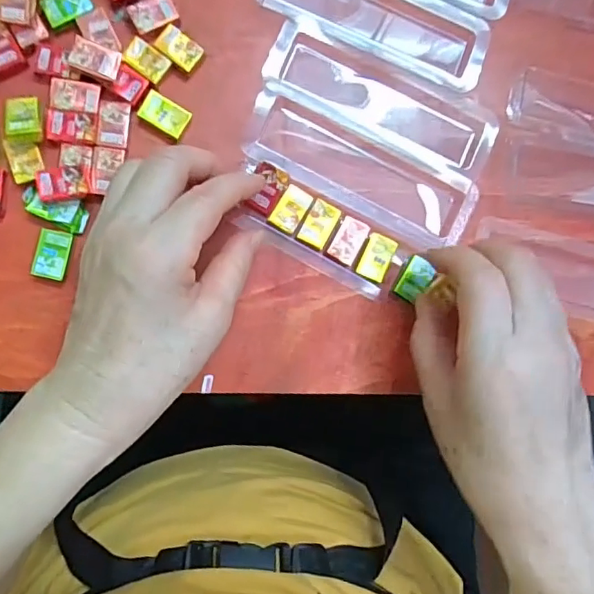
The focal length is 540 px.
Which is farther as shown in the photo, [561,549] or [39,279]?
[39,279]

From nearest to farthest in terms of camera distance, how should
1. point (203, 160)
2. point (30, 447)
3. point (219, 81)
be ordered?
point (30, 447), point (203, 160), point (219, 81)

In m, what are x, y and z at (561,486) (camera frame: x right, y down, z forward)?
(0.118, 0.085, 0.239)

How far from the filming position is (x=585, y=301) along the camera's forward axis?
0.337 meters

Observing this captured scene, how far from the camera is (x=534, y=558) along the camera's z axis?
9.33 inches

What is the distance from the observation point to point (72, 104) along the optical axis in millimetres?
288

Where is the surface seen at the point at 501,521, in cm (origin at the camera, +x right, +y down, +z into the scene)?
(9.2, 10.1, 24.1)

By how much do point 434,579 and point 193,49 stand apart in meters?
0.370

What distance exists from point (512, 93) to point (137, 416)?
28.0 cm

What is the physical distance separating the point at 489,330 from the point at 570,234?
0.477 feet

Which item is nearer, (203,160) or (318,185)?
(203,160)

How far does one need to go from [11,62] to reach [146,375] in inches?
7.44

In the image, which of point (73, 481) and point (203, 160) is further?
point (203, 160)

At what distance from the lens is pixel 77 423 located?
0.229 meters

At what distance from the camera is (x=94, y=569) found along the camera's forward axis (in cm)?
29.6

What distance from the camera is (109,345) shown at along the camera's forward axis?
0.763ft

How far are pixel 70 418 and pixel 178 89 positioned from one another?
186mm

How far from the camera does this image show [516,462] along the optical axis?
0.761 ft

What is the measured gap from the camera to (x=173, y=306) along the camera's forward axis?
236mm

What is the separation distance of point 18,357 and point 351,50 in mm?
254

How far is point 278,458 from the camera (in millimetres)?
381

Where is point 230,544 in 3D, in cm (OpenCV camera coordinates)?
(-3.7, 13.8, 29.9)

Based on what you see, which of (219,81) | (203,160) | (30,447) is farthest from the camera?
(219,81)
